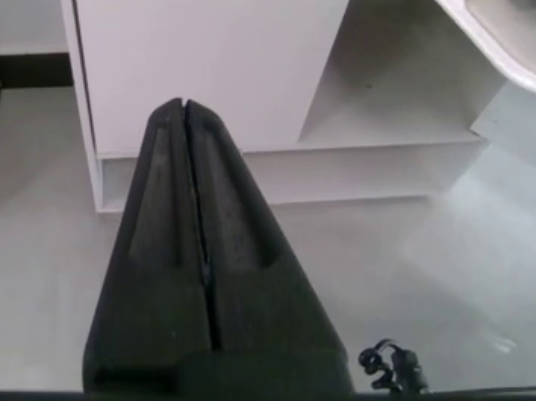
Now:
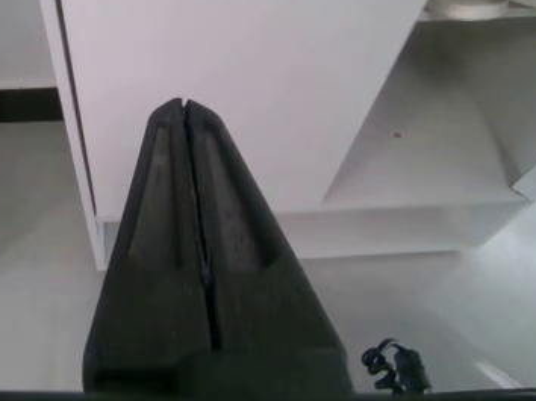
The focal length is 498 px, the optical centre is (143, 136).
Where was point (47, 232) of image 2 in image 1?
[51, 182]
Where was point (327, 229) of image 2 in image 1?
[307, 175]
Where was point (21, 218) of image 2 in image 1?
[27, 170]
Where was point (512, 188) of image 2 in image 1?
[470, 129]
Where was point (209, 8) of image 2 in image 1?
out of view
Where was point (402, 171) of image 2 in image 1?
[371, 115]
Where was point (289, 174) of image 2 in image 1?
[267, 110]
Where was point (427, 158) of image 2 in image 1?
[394, 104]
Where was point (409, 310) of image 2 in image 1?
[382, 247]
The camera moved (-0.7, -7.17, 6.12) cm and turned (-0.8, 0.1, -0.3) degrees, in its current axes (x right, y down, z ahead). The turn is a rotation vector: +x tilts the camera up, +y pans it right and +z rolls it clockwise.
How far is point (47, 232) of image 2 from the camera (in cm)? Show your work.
Match in image 1: (51, 182)
Lens distortion: small
Corrected for the turn = (51, 182) rotated by (0.8, -0.1, 0.3) degrees = (50, 175)
Shift in y = 175 - 232 = -57 px
Pixels from centre = 175 - 136 = 39 px
Depth = (focal length * move down - pixels from centre * move ahead) / shift = (498 * (-7.17) - 39 * 6.12) / (-57) = (-3570.66 - 238.68) / (-57) = -3809.34 / (-57) = 66.8 cm
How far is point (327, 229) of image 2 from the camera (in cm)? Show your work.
Match in image 1: (307, 175)
Lens distortion: small
Corrected for the turn = (307, 175) rotated by (0.8, -0.1, 0.3) degrees = (306, 169)
Shift in y = 169 - 229 = -60 px
Pixels from centre = 169 - 136 = 33 px
Depth = (focal length * move down - pixels from centre * move ahead) / shift = (498 * (-7.17) - 33 * 6.12) / (-60) = (-3570.66 - 201.96) / (-60) = -3772.62 / (-60) = 62.9 cm
